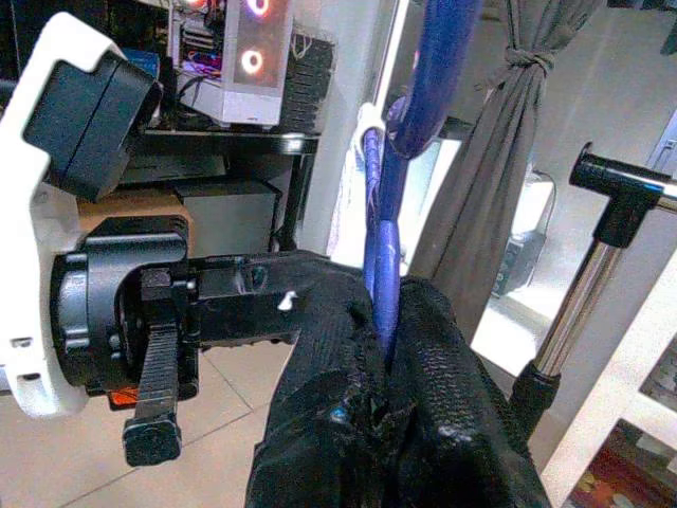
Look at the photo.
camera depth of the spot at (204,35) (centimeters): 122.8
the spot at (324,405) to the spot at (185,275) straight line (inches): 3.4
